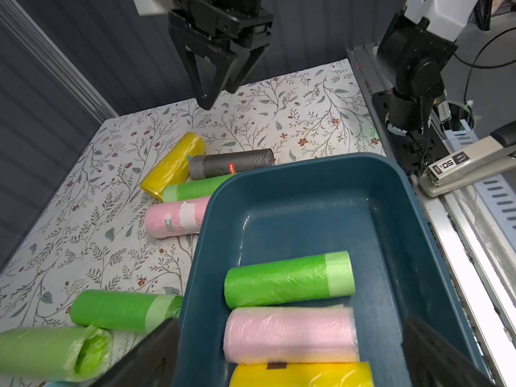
**Question:** Which way should a virtual pan shift the view, right or left, so that the yellow roll near 170,172 drifts toward the centre?
A) right
B) left
**Answer:** B

**Question:** Is it true that the yellow roll near 170,172 is anywhere but the left half of the image?
A) no
B) yes
**Answer:** A

**Question:** With y growing downward, would a filter keeping objects whose y is greater than the y of the pink roll near 268,333 keep the yellow roll near 170,172?
A) yes
B) no
**Answer:** B

**Question:** A robot reported the green roll near 310,278 as the less distant object compared with the yellow roll near 170,172. Was that report accurate?
A) no
B) yes
**Answer:** B

**Question:** If I tell someone to run a cable straight from the camera to one object, which needs more cable, the green roll near 310,278 or the yellow roll near 170,172?
A) the green roll
B) the yellow roll
**Answer:** B

